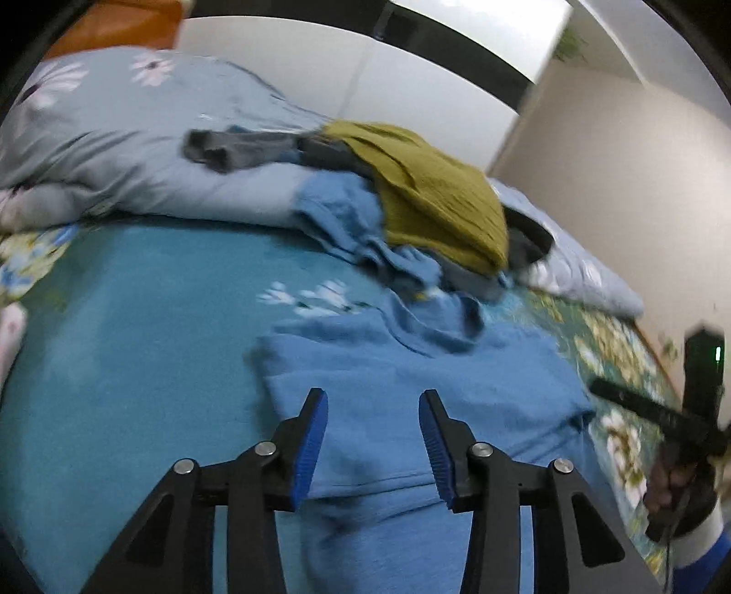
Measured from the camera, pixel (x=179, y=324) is 16.4 cm away.
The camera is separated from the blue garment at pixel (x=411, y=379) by 19.2 cm.
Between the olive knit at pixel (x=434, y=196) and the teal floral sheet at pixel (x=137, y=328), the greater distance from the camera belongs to the olive knit.
